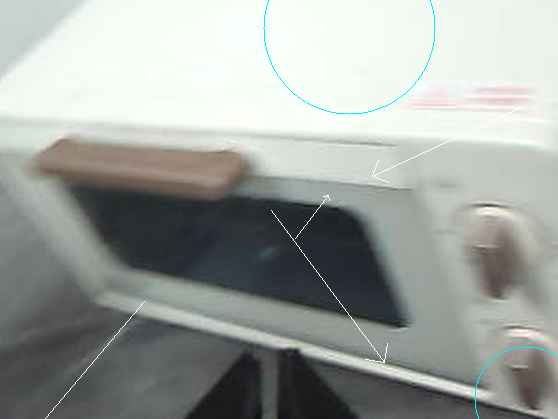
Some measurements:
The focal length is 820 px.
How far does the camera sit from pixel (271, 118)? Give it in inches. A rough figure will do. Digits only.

14

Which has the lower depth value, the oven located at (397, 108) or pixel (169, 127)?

oven located at (397, 108)

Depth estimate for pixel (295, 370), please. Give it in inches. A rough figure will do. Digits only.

5

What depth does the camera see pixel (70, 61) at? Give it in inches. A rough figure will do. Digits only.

19

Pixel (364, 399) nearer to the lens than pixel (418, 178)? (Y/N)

N

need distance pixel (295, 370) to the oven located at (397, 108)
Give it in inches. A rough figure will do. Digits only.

9

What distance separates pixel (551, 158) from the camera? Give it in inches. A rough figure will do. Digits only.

12

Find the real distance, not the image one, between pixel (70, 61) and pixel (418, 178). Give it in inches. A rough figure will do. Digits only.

10

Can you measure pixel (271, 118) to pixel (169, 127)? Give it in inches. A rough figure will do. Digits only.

2

